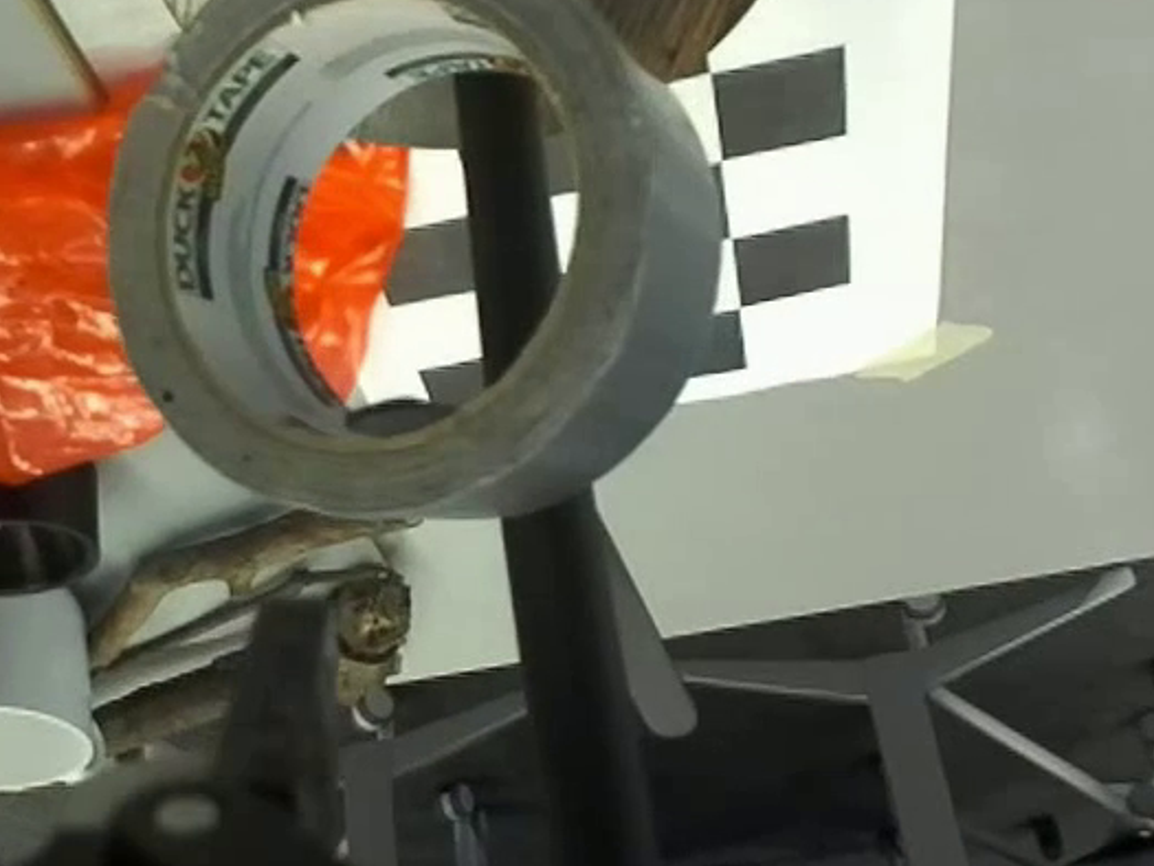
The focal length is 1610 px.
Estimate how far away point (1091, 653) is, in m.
2.390
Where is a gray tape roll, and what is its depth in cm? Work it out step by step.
Position in the image: (390, 5)
Edges: (111, 218), (719, 218)
Size in pixels = 719 - 111 = 608 px
Real size ~ 10.8 cm
Depth = focal length * real size / size in pixels = 1610 * 10.8 / 608 = 28.6 cm
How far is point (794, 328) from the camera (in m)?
0.598
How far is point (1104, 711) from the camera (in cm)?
256.1
